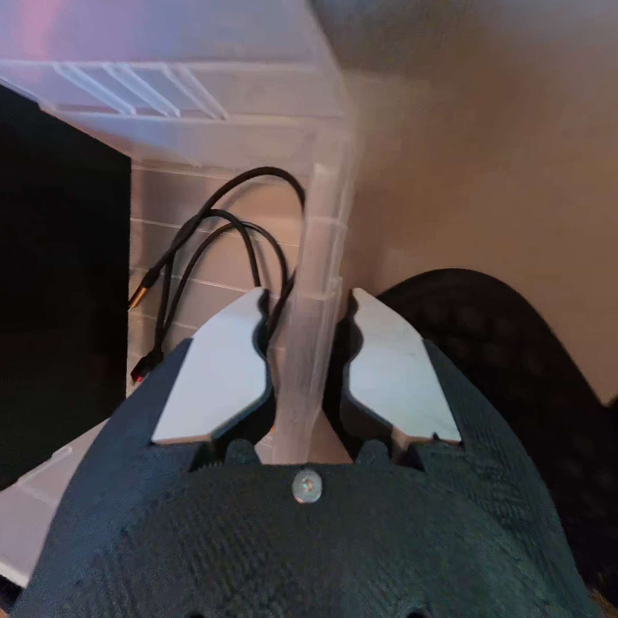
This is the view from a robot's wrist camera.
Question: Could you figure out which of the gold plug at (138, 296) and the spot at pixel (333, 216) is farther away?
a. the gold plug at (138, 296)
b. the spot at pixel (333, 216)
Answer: a. the gold plug at (138, 296)

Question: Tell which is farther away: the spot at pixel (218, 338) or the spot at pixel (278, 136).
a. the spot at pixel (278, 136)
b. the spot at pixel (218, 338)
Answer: a. the spot at pixel (278, 136)

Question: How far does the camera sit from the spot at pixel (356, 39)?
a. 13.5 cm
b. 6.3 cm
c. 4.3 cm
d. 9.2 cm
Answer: a. 13.5 cm

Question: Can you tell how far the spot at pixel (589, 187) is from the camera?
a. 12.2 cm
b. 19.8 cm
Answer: a. 12.2 cm

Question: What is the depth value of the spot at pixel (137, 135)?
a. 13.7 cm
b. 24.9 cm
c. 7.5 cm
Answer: a. 13.7 cm

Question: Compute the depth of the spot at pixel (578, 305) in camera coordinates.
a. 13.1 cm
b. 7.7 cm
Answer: a. 13.1 cm

